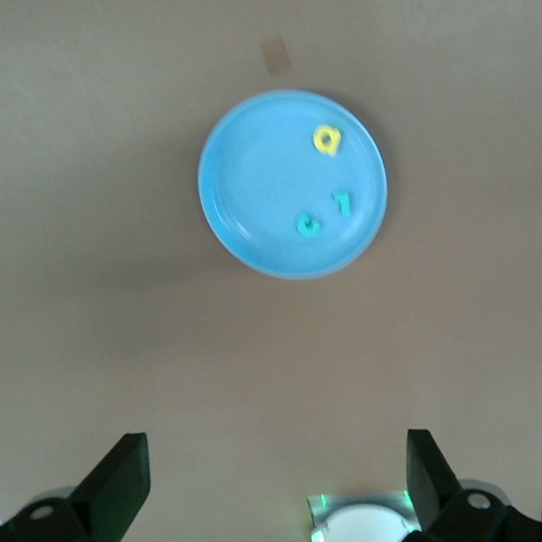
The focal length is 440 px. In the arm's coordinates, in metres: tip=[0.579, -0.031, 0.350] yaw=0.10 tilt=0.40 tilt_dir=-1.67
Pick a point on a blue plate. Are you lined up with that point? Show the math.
Blue plate: pixel (294, 183)
Spot straight below the gripper: (323, 185)
Offset right in the image ~ -0.032 m
Offset up in the image ~ 0.002 m
Image right, in the arm's axes = (cos(yaw), sin(yaw)) = (cos(0.10), sin(0.10)) = (0.995, 0.100)
Image up, in the arm's axes = (-sin(yaw), cos(yaw)) = (-0.100, 0.995)
Move = offset right * image right + offset up * image up = -0.032 * (0.995, 0.100) + 0.002 * (-0.100, 0.995) = (-0.032, -0.001) m
Target = tip + move = (0.579, -0.031) + (-0.032, -0.001) = (0.547, -0.032) m
Distance to move = sqrt((-0.032)**2 + (-0.001)**2) = 0.032 m
Lined up (within 0.02 m)? 0.032 >= 0.02, so no
